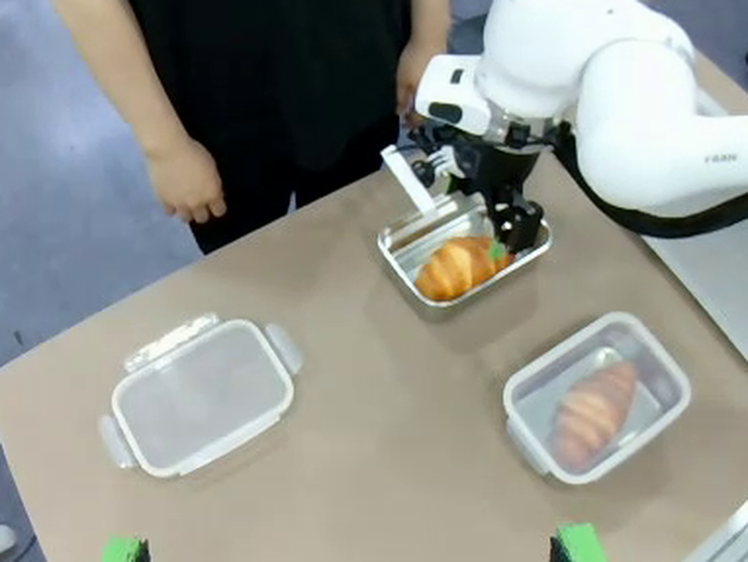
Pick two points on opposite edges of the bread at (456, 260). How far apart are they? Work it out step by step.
Real size ≈ 6.0 cm
Endpoints: (445, 243), (474, 287)
Size in pixels = √((474 − 445)² + (287 − 243)²) = 53 px
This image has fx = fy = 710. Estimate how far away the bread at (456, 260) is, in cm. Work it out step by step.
Depth = focal length × real size / size in pixels = 710 × 6.0 / 53 = 80.4 cm
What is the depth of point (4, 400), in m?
0.773
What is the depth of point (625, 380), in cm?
75.4
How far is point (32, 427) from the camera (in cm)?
75.7
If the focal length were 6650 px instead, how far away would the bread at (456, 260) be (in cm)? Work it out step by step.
Depth = focal length × real size / size in pixels = 6650 × 6.0 / 53 = 752.8 cm
